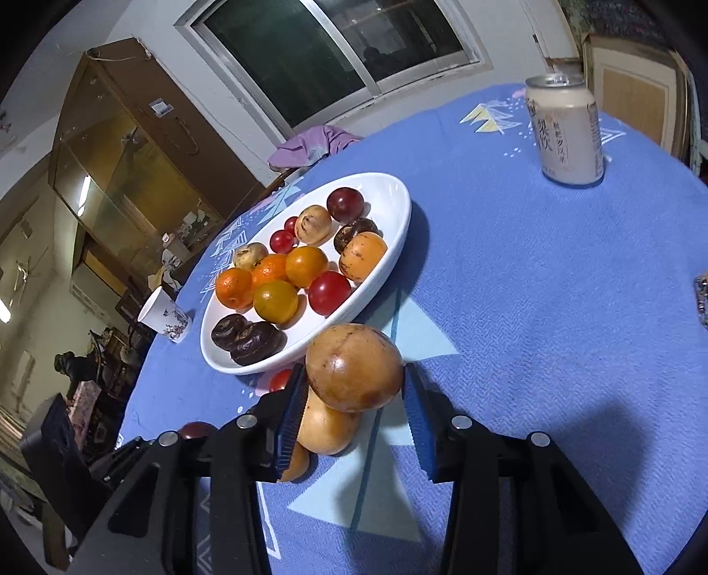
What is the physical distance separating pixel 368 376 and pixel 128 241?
2.062 m

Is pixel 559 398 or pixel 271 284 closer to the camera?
pixel 559 398

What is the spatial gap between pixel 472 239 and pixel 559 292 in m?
0.082

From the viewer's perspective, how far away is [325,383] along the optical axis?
10.7 cm

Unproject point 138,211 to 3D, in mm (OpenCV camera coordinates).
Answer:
(-1333, -553, 1205)

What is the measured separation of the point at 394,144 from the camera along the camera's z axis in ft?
1.281

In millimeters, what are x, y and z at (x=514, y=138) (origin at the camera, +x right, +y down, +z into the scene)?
(190, -196, 242)

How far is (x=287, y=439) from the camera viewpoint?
7.8 centimetres

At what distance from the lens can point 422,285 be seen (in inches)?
7.46

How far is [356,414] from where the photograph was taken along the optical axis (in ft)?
0.462

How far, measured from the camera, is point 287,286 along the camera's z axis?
220mm

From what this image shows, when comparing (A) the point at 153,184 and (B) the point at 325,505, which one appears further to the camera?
(A) the point at 153,184

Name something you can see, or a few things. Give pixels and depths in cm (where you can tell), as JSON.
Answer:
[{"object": "white plate", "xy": [398, 208]}, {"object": "brown-yellow round fruit", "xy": [354, 367], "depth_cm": 10.4}, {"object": "drink can", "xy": [566, 133]}]

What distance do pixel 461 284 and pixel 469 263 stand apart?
0.062 feet

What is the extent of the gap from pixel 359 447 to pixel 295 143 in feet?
3.859

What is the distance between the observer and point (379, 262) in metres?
0.168

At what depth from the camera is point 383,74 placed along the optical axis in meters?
0.986

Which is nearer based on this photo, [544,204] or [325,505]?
[325,505]
